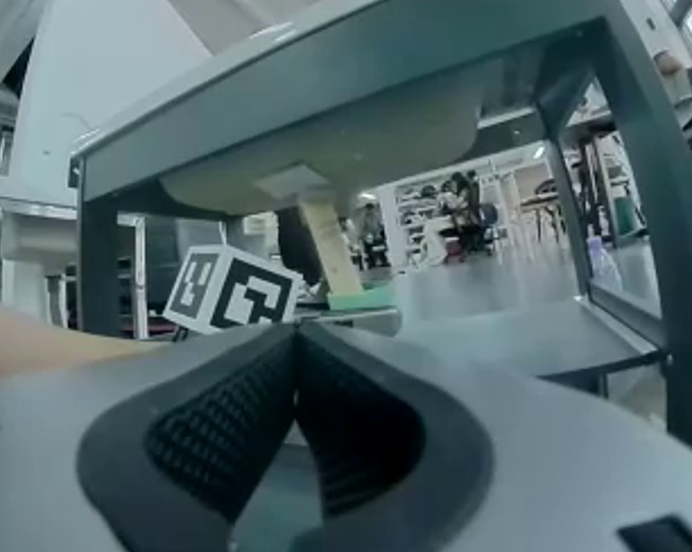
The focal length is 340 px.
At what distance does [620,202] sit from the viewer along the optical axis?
1.89 metres

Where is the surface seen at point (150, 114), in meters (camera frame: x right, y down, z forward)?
(-0.228, -0.175, 0.324)

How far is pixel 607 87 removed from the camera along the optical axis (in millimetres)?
198

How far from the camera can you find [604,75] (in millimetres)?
194

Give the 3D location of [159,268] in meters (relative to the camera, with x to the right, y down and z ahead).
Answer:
(-0.798, 0.002, 1.381)

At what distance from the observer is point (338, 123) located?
30.3cm

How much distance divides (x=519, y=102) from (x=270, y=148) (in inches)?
15.63

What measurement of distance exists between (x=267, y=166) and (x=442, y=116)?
196mm

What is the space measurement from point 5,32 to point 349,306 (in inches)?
138.36

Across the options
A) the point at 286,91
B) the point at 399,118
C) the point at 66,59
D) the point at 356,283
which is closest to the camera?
the point at 286,91

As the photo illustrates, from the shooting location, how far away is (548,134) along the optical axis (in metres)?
0.46

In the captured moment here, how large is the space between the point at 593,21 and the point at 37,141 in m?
1.81

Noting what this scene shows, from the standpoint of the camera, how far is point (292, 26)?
24.0cm

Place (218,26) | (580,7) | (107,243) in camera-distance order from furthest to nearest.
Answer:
(218,26), (107,243), (580,7)

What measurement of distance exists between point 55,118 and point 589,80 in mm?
1876

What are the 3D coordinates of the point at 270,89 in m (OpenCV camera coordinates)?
(-0.066, -0.161, 0.263)

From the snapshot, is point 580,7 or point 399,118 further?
point 399,118

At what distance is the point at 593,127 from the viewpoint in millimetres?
1714

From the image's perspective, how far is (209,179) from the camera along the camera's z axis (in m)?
0.40

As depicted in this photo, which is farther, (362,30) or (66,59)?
(66,59)

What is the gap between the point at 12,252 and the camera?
675 millimetres

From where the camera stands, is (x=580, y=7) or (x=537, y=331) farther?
(x=537, y=331)

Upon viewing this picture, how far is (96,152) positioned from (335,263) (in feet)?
1.21
